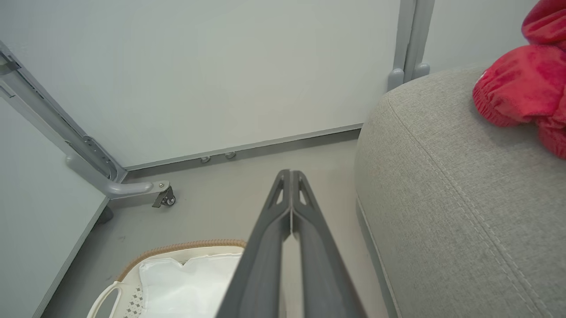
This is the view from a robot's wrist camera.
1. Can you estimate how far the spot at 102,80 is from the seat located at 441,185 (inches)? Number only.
30.1
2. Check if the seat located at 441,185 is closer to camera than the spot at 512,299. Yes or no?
No.
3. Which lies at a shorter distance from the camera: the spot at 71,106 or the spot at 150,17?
spot at 150,17
